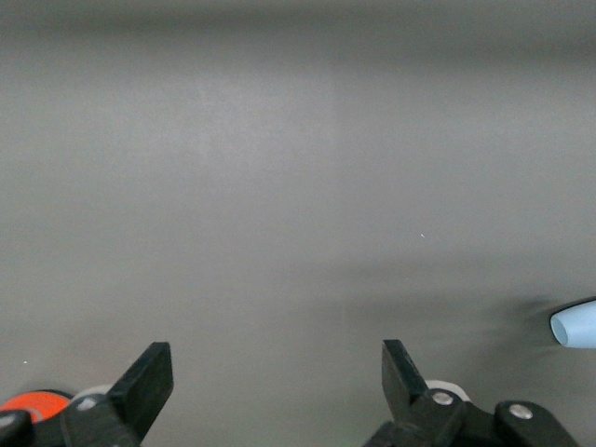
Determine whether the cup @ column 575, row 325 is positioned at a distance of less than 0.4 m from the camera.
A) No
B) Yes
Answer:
A)
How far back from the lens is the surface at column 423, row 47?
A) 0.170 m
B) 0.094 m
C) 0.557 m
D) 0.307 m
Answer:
C)
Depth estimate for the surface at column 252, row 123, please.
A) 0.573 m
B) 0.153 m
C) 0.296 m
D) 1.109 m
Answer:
A)
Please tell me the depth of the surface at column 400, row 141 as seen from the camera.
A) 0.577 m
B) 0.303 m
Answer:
A)
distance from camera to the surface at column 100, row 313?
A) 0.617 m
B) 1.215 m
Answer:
A)
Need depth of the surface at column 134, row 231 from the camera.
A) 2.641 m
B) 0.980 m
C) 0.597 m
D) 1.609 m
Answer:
C)
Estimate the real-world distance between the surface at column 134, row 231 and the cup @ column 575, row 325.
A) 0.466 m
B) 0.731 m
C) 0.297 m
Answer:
B)
